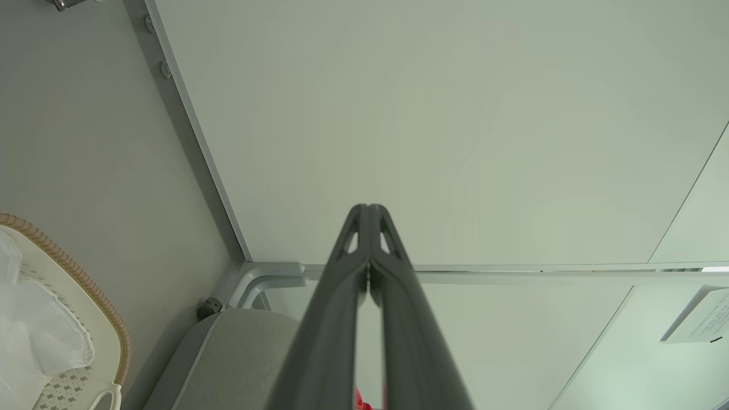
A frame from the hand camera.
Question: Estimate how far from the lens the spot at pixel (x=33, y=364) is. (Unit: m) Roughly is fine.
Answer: Its depth is about 0.37 meters.

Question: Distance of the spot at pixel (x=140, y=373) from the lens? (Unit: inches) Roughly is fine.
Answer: Approximately 24 inches.

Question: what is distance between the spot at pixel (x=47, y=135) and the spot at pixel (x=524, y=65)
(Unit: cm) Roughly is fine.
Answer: Estimated: 80 centimeters.

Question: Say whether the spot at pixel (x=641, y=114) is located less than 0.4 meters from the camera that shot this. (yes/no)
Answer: No

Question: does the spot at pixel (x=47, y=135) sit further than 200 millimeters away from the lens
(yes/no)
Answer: Yes

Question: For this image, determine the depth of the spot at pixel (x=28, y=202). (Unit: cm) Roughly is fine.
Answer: It's roughly 40 centimeters from the lens.

